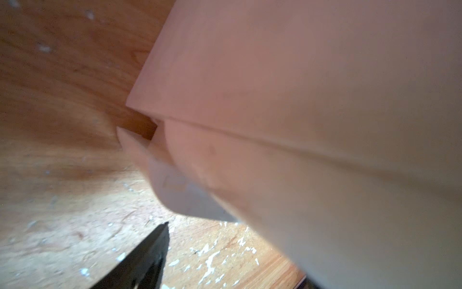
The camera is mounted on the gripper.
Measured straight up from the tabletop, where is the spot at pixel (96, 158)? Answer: 0.0 inches.
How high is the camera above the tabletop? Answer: 5.1 inches.
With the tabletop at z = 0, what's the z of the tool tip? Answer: 2.8 inches.
